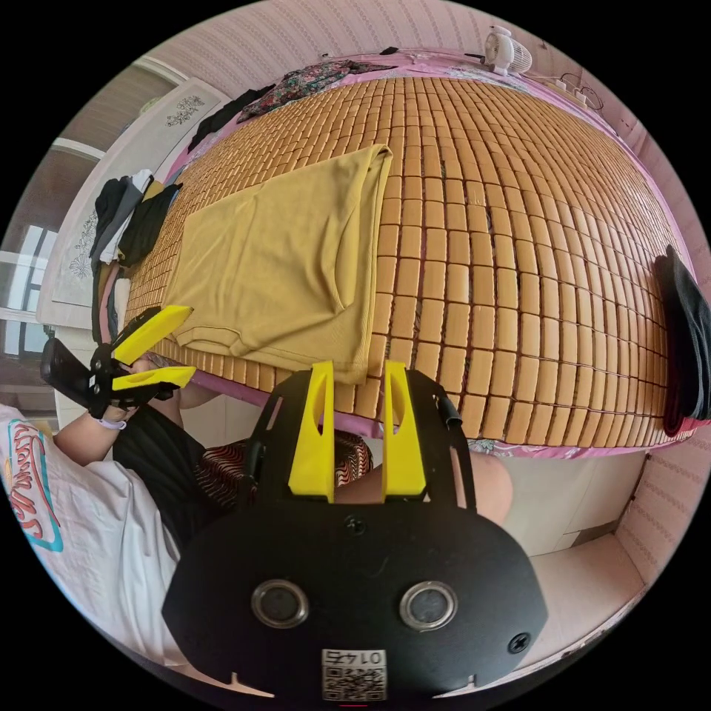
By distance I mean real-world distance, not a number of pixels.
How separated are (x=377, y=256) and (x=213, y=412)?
117.5 cm

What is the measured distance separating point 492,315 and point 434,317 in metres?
0.050

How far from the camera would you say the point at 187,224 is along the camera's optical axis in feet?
1.017

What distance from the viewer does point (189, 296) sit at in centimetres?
27.6

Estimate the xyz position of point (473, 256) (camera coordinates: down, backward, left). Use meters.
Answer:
(-0.092, -0.152, -0.107)

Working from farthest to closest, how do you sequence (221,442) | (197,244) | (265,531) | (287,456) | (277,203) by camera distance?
(221,442) > (197,244) > (277,203) > (287,456) > (265,531)

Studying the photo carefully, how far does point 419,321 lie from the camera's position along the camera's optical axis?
167mm

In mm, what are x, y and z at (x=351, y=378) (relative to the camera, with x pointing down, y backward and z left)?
(15, -179, 1)

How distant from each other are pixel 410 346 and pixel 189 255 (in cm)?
42.3

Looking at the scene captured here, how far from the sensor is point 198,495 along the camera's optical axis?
0.845 feet

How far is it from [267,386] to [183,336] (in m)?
0.209

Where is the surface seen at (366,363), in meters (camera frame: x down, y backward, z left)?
(0.001, -0.175, -0.012)

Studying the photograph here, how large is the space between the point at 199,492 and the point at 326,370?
379 millimetres

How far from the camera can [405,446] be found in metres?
0.069

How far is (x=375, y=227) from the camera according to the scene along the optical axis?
0.575ft

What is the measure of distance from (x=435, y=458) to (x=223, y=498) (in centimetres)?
38.9

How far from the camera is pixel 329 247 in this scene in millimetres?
193

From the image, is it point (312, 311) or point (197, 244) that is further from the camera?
point (197, 244)

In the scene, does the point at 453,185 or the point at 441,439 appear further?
the point at 453,185

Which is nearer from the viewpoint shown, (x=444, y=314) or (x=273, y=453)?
(x=273, y=453)

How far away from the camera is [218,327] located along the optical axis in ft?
0.794

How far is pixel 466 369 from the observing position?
155mm

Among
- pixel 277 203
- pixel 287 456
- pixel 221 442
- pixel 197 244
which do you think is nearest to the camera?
pixel 287 456
